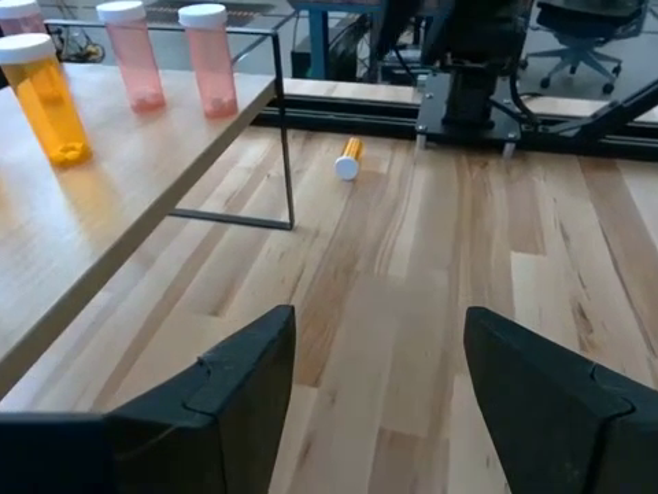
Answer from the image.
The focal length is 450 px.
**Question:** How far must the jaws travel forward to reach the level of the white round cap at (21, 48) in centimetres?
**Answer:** 12.5 cm

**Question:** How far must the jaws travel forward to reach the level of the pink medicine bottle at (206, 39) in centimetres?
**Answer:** 19.8 cm

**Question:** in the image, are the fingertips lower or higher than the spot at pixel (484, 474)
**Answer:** higher

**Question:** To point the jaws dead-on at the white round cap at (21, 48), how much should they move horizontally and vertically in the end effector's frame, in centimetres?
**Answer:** 16.2 cm left / 7.4 cm up

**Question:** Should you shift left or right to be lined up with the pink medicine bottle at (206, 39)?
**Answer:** left

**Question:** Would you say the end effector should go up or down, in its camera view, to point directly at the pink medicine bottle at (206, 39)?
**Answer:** up

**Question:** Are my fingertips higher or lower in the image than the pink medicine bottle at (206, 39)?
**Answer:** lower

